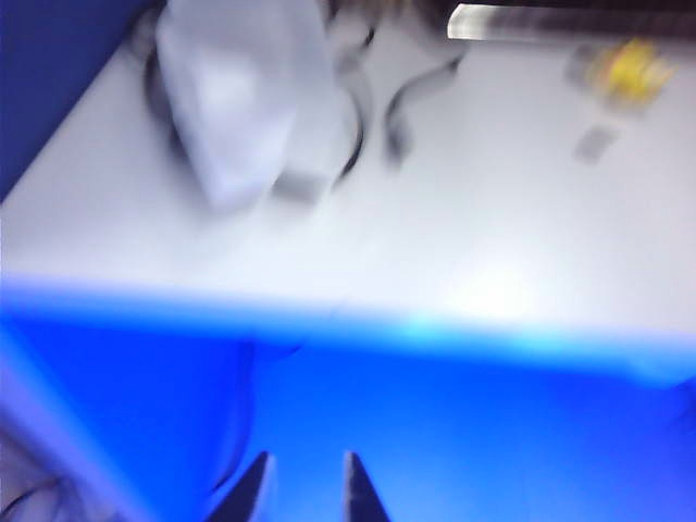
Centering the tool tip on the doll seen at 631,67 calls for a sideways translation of 21.3 centimeters to the right.
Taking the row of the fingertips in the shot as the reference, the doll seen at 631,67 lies above it.
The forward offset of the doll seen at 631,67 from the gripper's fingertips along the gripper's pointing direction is 33.6 centimeters.
